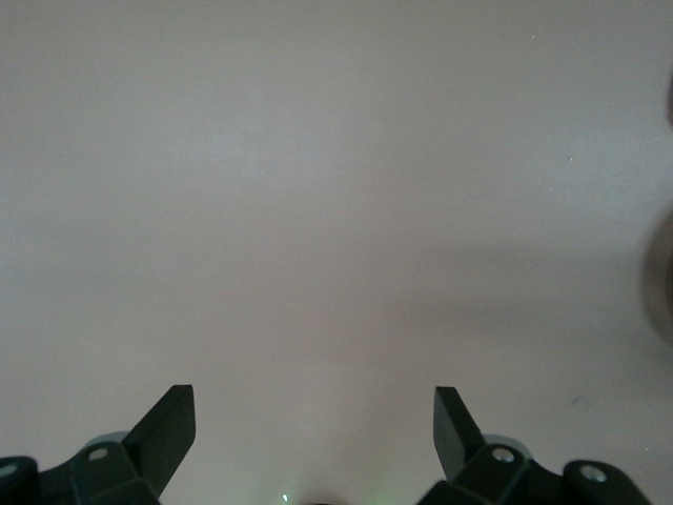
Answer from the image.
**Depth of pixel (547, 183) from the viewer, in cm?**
That's 60.0 centimeters.

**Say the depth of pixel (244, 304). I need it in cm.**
Depth: 67.4 centimeters.

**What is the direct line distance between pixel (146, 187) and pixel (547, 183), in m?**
Looks like 0.623 meters.

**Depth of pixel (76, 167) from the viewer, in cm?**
Roughly 66.4 centimeters.

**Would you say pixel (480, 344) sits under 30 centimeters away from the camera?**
No

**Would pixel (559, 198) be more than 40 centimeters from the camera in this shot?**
Yes

